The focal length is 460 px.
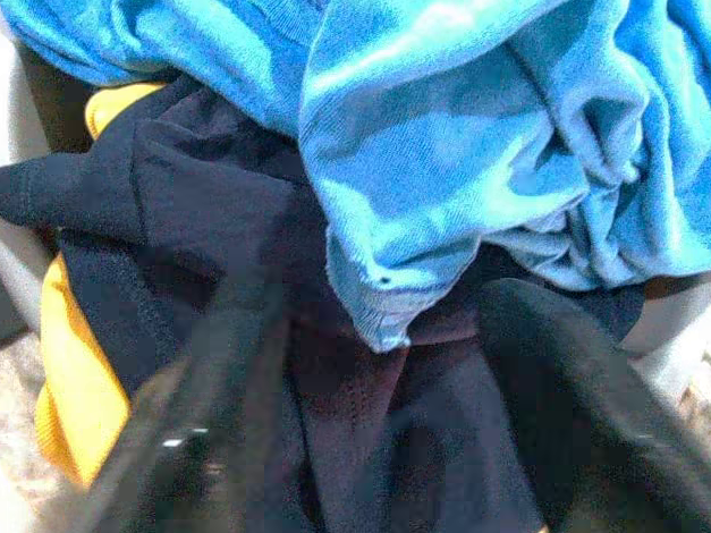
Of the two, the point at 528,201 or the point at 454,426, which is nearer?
the point at 528,201

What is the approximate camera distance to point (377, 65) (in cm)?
7.9

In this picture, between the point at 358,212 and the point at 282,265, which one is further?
the point at 282,265

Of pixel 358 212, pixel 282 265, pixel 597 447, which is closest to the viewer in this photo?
pixel 597 447

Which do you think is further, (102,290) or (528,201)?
(102,290)

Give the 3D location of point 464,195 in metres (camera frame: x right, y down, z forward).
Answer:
(0.024, -0.015, 0.099)

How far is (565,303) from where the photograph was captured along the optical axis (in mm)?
84

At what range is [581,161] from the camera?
11.3 centimetres

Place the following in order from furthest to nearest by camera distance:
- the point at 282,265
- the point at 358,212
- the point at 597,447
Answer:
the point at 282,265, the point at 358,212, the point at 597,447

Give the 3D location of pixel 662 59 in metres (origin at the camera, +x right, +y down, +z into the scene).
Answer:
(0.086, -0.058, 0.126)

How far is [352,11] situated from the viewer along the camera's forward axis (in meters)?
0.080

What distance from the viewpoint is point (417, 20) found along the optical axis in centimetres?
7.8

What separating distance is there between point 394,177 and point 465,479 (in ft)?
0.338

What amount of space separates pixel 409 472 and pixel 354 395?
0.034 metres

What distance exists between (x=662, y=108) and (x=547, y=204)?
0.164 feet

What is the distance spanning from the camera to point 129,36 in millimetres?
138

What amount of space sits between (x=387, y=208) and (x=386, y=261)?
0.037 feet

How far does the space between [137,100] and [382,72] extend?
10.2 cm

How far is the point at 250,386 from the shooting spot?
2.52 inches

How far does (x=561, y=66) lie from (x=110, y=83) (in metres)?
0.138

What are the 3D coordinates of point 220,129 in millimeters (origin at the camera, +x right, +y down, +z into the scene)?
(-39, -39, 131)

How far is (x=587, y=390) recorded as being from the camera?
62 millimetres

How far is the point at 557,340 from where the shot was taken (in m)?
0.072
